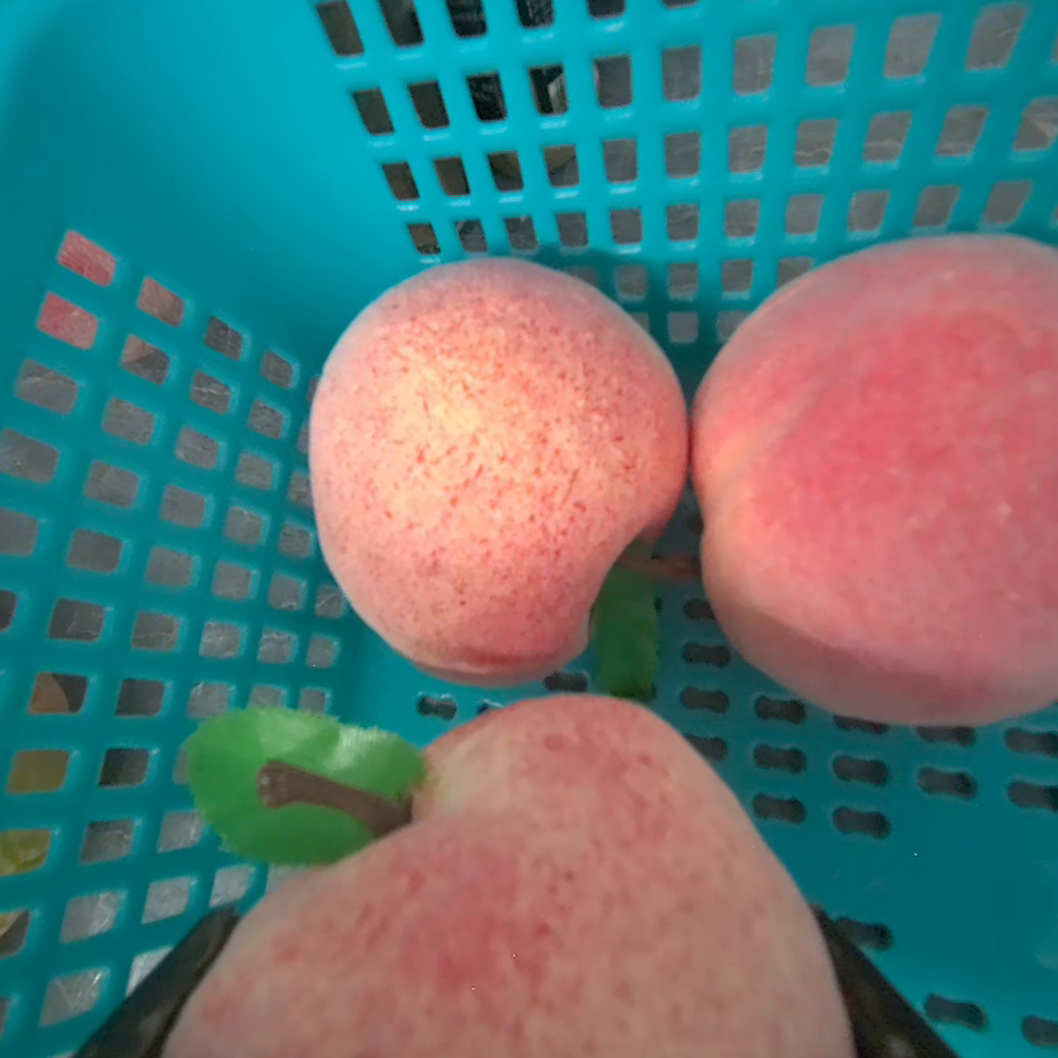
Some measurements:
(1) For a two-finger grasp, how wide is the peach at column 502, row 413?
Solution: 5.7 centimetres
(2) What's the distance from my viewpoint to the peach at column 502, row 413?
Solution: 10.0 centimetres
